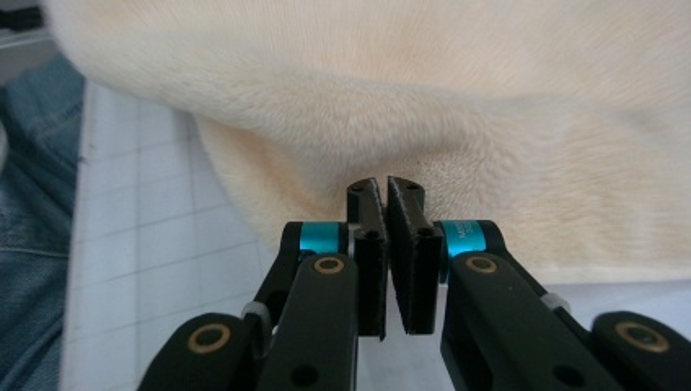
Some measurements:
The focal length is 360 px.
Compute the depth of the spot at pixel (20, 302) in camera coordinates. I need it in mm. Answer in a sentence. The z-distance from the camera to the spot at pixel (20, 302) is 206mm.
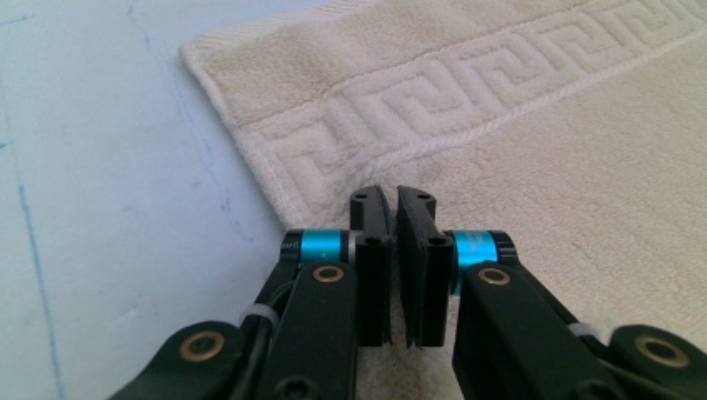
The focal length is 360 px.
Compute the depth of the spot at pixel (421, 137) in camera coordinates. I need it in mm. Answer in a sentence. The z-distance from the camera to the spot at pixel (421, 137) is 131mm.
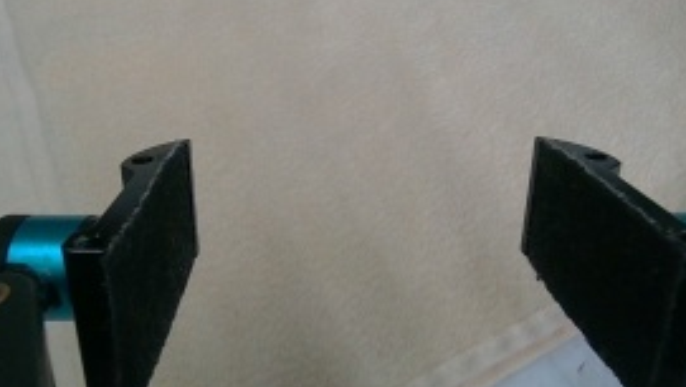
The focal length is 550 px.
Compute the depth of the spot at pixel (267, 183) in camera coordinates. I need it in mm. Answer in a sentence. The z-distance from the camera to the spot at pixel (267, 183) is 186mm.
